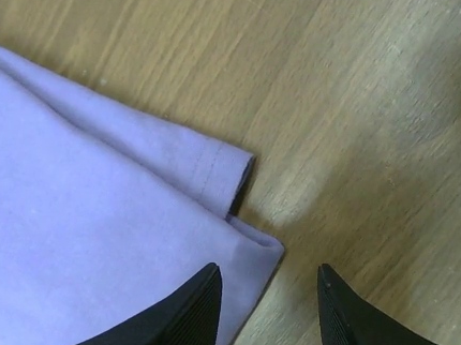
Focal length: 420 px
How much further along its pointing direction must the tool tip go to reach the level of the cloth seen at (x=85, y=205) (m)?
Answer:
0.030
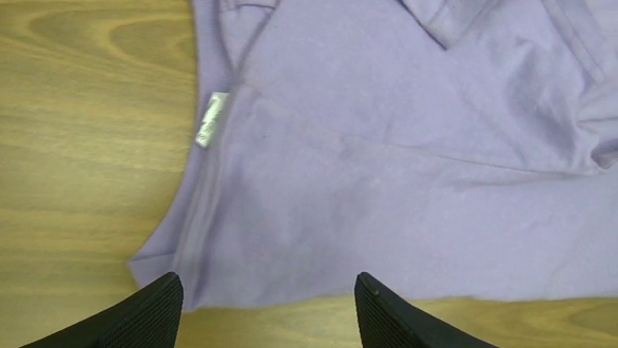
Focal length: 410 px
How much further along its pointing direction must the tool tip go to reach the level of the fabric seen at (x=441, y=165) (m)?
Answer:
0.105
